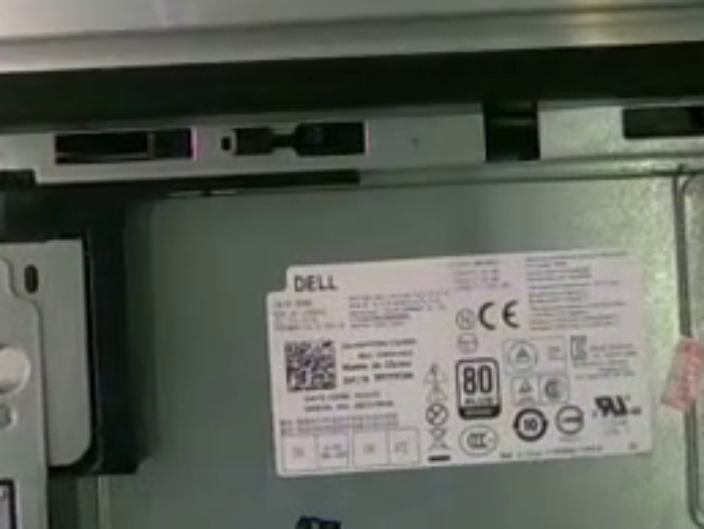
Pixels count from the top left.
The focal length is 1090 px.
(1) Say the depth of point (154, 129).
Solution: approximately 0.206 m
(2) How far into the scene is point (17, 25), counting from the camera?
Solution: approximately 0.360 m
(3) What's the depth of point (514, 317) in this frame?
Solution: approximately 0.228 m
